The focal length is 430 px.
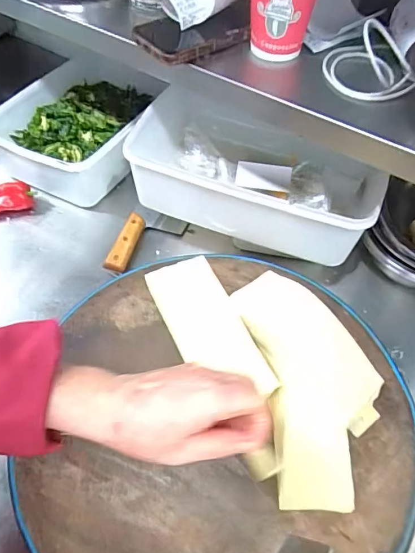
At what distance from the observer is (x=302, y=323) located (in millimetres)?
471

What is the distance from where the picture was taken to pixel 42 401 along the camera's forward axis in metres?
0.281

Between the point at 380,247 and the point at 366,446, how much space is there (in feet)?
0.874

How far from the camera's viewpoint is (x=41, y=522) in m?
0.387

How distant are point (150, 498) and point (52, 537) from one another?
90 mm

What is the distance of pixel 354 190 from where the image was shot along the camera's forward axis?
2.036ft

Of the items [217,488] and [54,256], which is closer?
[217,488]

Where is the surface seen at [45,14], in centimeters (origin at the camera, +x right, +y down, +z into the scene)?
(-21.4, -34.7, 57.5)

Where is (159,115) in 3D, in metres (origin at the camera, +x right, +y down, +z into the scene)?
(-0.070, -0.235, 0.633)

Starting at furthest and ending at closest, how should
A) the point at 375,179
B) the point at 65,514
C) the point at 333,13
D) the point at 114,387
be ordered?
the point at 375,179
the point at 333,13
the point at 65,514
the point at 114,387

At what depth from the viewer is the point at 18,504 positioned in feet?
1.291

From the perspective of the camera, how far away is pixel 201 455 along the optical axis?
0.297 m

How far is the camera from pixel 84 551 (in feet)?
1.236

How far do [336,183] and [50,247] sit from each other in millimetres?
442

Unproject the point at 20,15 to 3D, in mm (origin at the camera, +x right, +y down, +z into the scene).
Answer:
(-257, -359, 597)

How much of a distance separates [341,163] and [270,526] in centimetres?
45.2

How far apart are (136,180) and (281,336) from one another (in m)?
0.271

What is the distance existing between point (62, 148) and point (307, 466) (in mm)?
627

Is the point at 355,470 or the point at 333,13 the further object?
the point at 333,13

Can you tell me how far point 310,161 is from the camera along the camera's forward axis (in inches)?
24.18

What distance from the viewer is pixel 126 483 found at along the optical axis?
0.412 meters

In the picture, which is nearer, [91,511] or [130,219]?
[91,511]

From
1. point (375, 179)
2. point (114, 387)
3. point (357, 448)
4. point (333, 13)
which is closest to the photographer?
point (114, 387)
